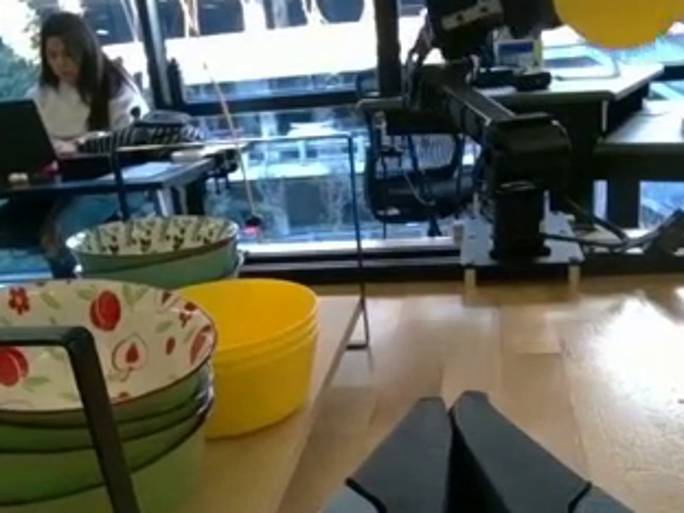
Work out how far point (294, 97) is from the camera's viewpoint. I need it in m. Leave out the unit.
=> 3.192
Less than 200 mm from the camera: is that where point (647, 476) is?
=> No
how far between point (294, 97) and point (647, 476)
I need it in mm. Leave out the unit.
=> 2945
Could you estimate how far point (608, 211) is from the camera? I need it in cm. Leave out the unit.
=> 113.6
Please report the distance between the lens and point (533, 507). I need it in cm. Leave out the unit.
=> 6.6
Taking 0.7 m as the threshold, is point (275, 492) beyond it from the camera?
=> No
